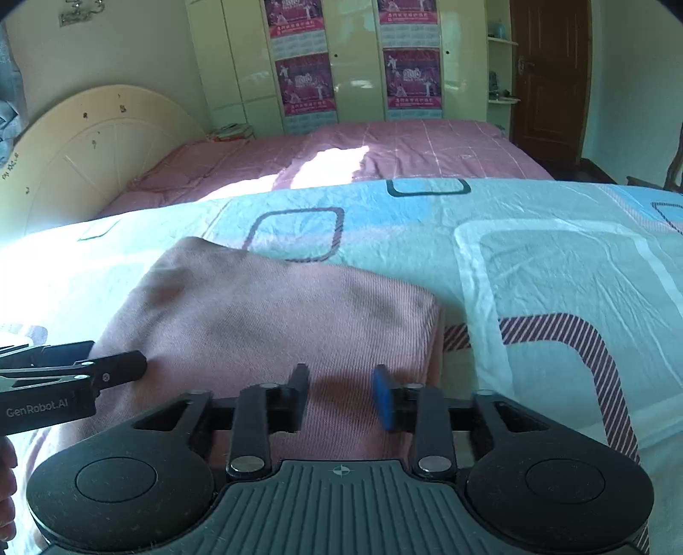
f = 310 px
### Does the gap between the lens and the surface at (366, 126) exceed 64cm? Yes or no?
yes

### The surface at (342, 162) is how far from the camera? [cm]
Depth: 108.3cm.

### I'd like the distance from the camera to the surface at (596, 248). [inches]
Maybe 9.8in.

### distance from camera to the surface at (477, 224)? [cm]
Depth: 30.2cm.

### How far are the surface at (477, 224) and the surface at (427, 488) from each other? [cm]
It comes to 30.3cm.

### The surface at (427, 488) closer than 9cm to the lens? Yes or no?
yes

